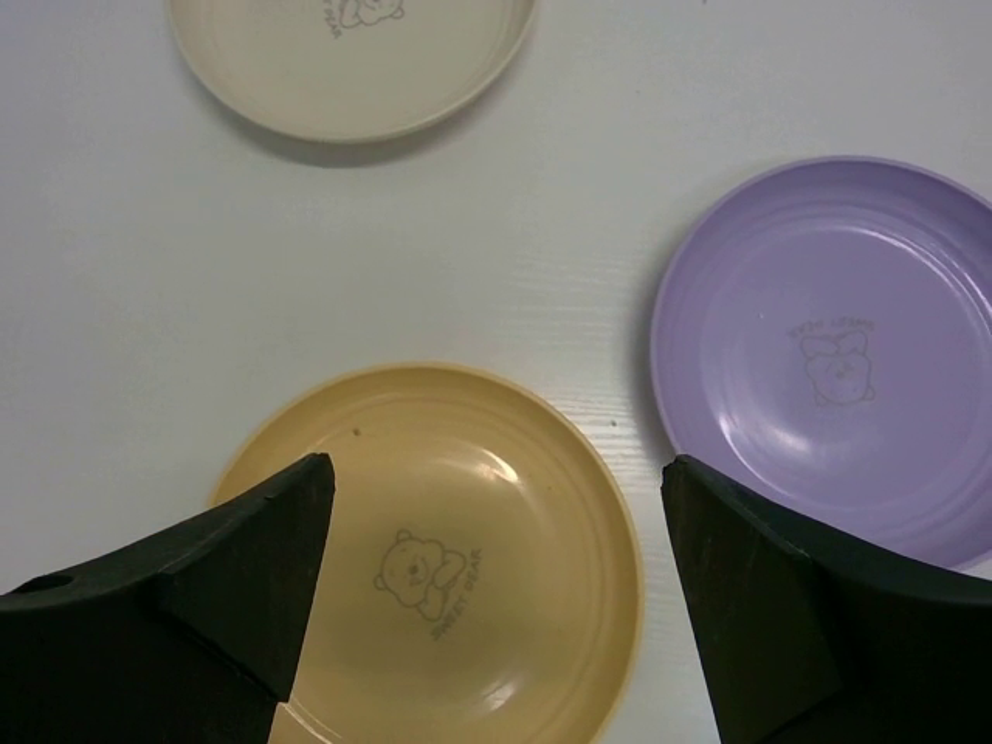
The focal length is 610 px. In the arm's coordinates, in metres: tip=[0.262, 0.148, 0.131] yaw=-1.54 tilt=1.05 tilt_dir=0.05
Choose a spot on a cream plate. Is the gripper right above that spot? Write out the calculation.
Cream plate: at (349, 45)
Spot straight below the gripper: (512, 483)
Offset right in the picture ≈ -0.086 m
Offset up in the picture ≈ 0.238 m
Picture right, in the arm's axes = (cos(yaw), sin(yaw)) = (cos(-1.54), sin(-1.54)) = (0.031, -1.000)
Picture up, in the arm's axes = (-sin(yaw), cos(yaw)) = (1.000, 0.031)
Move = offset right × picture right + offset up × picture up = -0.086 × (0.031, -1.000) + 0.238 × (1.000, 0.031) = (0.235, 0.093) m
Goal = tip + move = (0.262, 0.148) + (0.235, 0.093) = (0.497, 0.241) m
Distance to move = √(0.235² + 0.093²) = 0.253 m
Lined up (within 0.02 m)? 0.253 ≥ 0.02, so no
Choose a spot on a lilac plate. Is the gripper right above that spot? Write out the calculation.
Lilac plate: at (839, 358)
Spot straight below the gripper: (512, 483)
Offset right in the picture ≈ 0.161 m
Offset up in the picture ≈ 0.058 m
Picture right, in the arm's axes = (cos(yaw), sin(yaw)) = (cos(-1.54), sin(-1.54)) = (0.031, -1.000)
Picture up, in the arm's axes = (-sin(yaw), cos(yaw)) = (1.000, 0.031)
Move = offset right × picture right + offset up × picture up = 0.161 × (0.031, -1.000) + 0.058 × (1.000, 0.031) = (0.063, -0.159) m
Goal = tip + move = (0.262, 0.148) + (0.063, -0.159) = (0.325, -0.011) m
Distance to move = √(0.063² + (-0.159)²) = 0.171 m
Lined up (within 0.02 m)? 0.171 ≥ 0.02, so no
